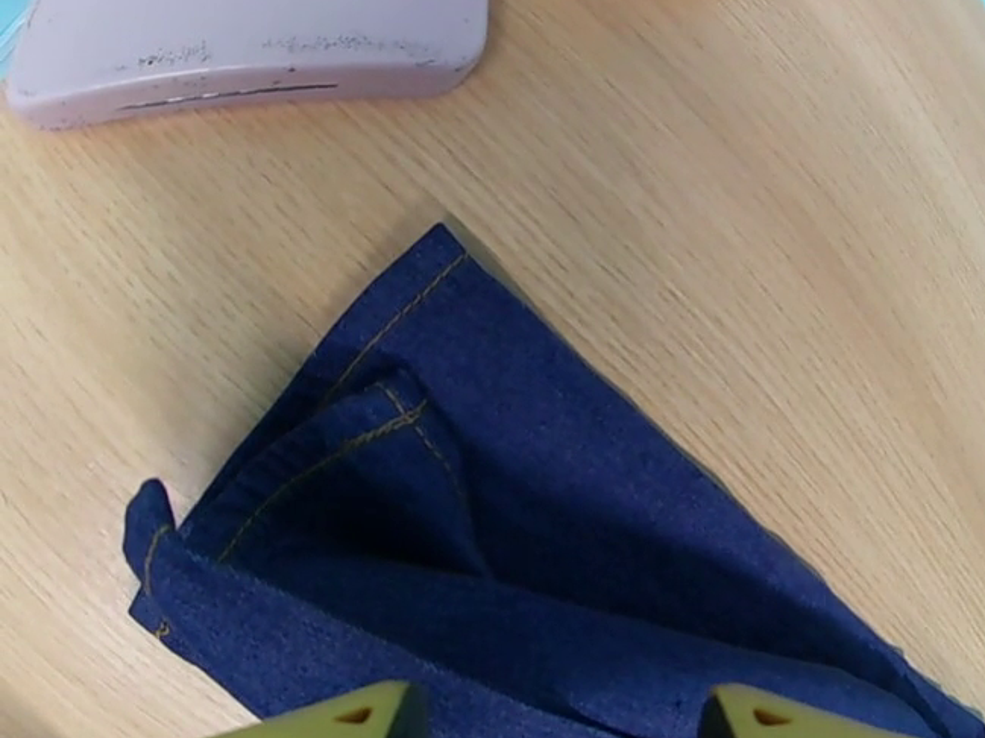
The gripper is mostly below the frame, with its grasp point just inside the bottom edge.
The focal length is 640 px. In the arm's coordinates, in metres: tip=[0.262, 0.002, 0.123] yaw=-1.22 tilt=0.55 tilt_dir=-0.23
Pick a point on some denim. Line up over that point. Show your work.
Denim: pixel (453, 517)
Going straight down, the gripper lands at: (464, 552)
Error right in the picture: about -0.003 m
Error up in the picture: about 0.012 m
Picture right, in the arm's axes = (cos(yaw), sin(yaw)) = (cos(-1.22), sin(-1.22)) = (0.344, -0.939)
Picture up, in the arm's axes = (-sin(yaw), cos(yaw)) = (0.939, 0.344)
Move = error right * picture right + error up * picture up = -0.003 * (0.344, -0.939) + 0.012 * (0.939, 0.344) = (0.010, 0.007) m
Target = tip + move = (0.262, 0.002) + (0.010, 0.007) = (0.272, 0.009) m
Length of the move = sqrt(0.010^2 + 0.007^2) = 0.012 m
Lined up before moving (within 0.02 m)? 0.012 < 0.02, so yes
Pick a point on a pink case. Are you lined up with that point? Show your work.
Pink case: pixel (144, 26)
Going straight down, the gripper lands at: (464, 552)
Error right in the picture: about -0.108 m
Error up in the picture: about 0.158 m
Picture right, in the arm's axes = (cos(yaw), sin(yaw)) = (cos(-1.22), sin(-1.22)) = (0.344, -0.939)
Picture up, in the arm's axes = (-sin(yaw), cos(yaw)) = (0.939, 0.344)
Move = error right * picture right + error up * picture up = -0.108 * (0.344, -0.939) + 0.158 * (0.939, 0.344) = (0.111, 0.156) m
Target = tip + move = (0.262, 0.002) + (0.111, 0.156) = (0.373, 0.158) m
Length of the move = sqrt(0.111^2 + 0.156^2) = 0.191 m
Lined up (within 0.02 m)? 0.191 >= 0.02, so no
